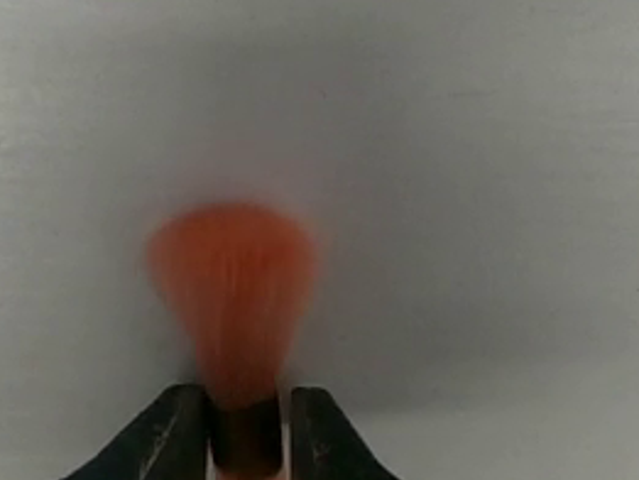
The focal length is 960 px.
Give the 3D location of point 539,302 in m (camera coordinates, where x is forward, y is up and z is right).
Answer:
(0.147, -0.010, 0.033)

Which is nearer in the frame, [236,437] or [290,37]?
[290,37]

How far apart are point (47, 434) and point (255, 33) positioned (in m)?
0.069

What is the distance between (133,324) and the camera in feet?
0.451

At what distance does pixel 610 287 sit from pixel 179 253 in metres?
0.066

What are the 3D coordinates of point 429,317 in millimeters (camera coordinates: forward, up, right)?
(145, -12, 16)

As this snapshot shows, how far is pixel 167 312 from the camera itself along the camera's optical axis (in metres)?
0.137

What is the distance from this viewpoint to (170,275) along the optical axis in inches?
5.27

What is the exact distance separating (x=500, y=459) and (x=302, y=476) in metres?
0.061

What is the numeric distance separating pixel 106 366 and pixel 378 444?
4.6 centimetres

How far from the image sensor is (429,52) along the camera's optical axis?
0.125 meters

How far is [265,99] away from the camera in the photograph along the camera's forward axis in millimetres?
125

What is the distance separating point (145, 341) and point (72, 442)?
0.072ft

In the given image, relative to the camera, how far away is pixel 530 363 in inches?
5.99

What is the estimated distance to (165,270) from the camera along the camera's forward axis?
0.133m

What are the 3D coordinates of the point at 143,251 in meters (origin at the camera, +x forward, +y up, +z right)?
(0.132, -0.002, -0.024)

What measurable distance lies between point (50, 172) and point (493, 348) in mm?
72

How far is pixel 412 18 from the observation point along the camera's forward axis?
0.123 meters

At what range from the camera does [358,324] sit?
0.470 ft

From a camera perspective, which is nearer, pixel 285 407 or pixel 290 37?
pixel 290 37
